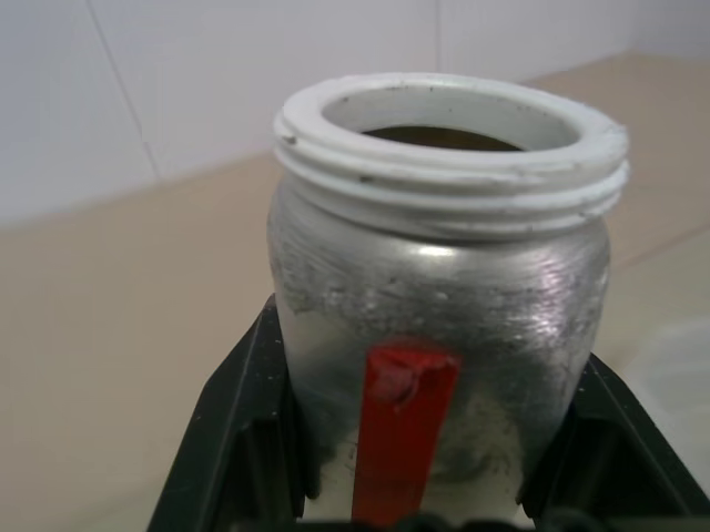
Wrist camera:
Relative to the camera, the jar seen at column 444, row 311 sits at a depth of 5.3 cm.
From the viewpoint of this photo, the surface at column 578, row 369 is 5.8 cm away.
From where the picture was taken, the surface at column 528, row 474 is about 6.4 cm away.
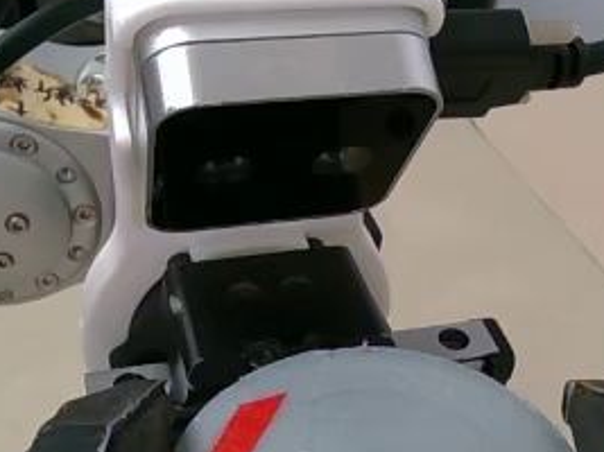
Relative to the camera, the surface at column 568, row 220 sits at a depth of 55.6 cm.
From the viewpoint of this photo, the surface at column 315, row 229 is 18.0 cm away.
From where the picture was taken, the surface at column 519, row 64 is about 14.6 cm away.
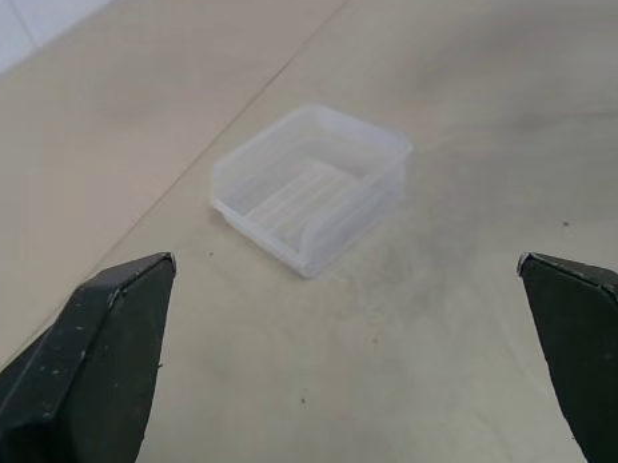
Relative to the camera, the surface at column 256, row 419 sits at a depth of 25.3 cm.
From the viewpoint of this photo, the surface at column 585, row 111 is 37.7 cm away.
From where the picture was taken, the surface at column 369, row 424 is about 24.3 cm away.
